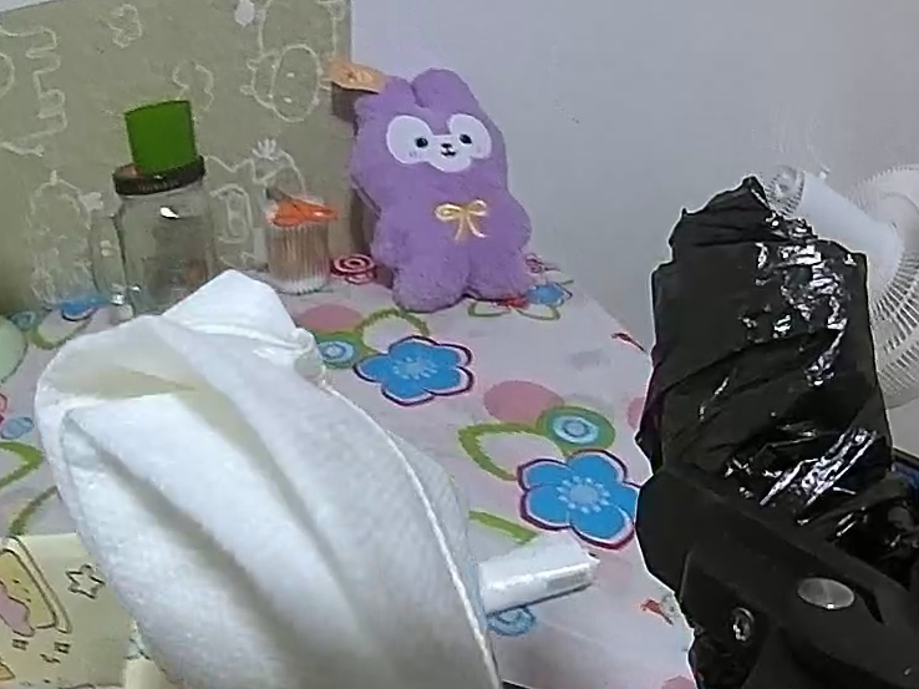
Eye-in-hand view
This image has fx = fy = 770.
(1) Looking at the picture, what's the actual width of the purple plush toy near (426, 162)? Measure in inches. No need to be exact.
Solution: 5
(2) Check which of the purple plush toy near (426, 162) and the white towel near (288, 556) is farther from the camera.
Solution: purple plush toy
